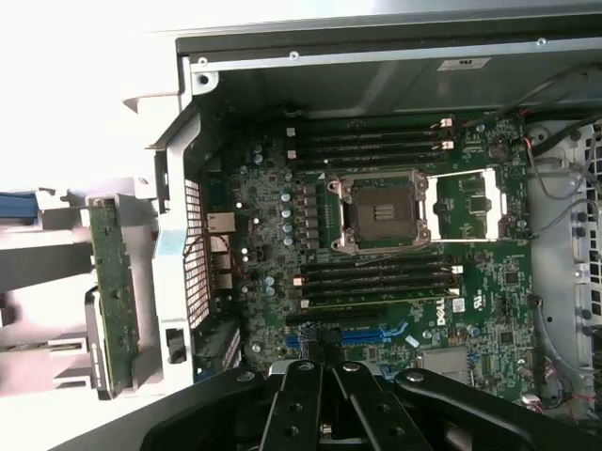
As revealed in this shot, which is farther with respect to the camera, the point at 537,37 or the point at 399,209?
the point at 399,209

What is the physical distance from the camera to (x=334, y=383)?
0.110 meters

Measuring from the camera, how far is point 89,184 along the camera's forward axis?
362 millimetres

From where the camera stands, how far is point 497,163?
1.161ft

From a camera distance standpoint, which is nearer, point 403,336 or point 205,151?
point 205,151

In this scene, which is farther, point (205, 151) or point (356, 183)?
point (356, 183)

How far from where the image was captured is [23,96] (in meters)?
0.364

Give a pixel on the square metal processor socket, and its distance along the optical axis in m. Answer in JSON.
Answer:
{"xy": [382, 211], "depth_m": 0.352}

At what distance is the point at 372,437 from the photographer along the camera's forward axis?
74 mm

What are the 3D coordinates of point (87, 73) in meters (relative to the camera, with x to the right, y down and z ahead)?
(-0.211, -0.155, 0.363)

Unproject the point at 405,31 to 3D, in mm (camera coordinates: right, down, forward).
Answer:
(58, -109, 201)

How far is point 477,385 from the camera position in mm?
359

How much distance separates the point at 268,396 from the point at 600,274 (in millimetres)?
394

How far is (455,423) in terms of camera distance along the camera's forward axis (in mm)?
90

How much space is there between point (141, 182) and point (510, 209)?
1.074 ft

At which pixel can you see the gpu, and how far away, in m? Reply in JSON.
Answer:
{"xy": [114, 291], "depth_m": 0.305}

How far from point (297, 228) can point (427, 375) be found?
0.255 m

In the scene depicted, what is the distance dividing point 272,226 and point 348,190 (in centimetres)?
7.9

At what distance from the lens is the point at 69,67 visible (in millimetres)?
363
